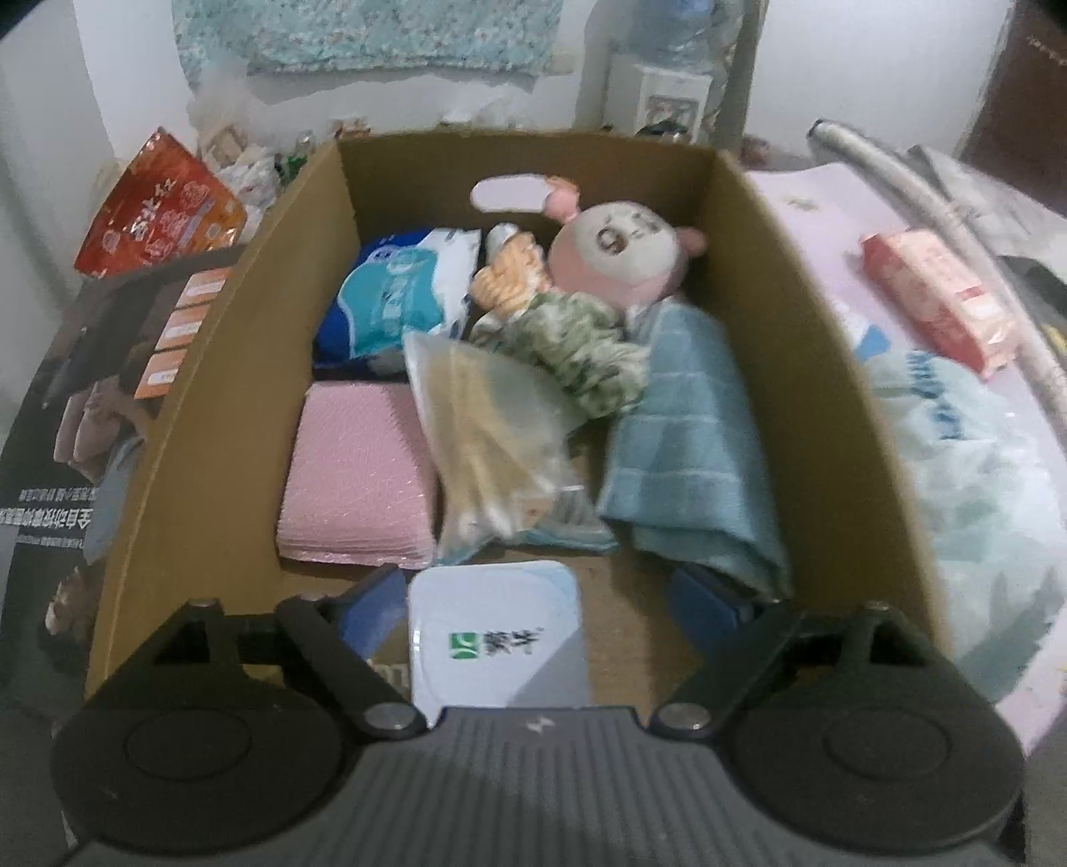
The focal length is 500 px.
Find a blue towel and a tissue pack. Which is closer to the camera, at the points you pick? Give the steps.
Blue towel: pixel (687, 454), depth ≈ 23.4 cm
Tissue pack: pixel (401, 294), depth ≈ 27.5 cm
Comparison: 23.4 < 27.5
Answer: blue towel
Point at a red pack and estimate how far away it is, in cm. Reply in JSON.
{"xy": [934, 294], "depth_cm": 34.8}
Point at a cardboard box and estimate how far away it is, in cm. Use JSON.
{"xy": [821, 374], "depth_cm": 20.3}
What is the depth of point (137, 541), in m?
0.126
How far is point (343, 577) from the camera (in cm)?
23.1
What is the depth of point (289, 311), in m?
0.243
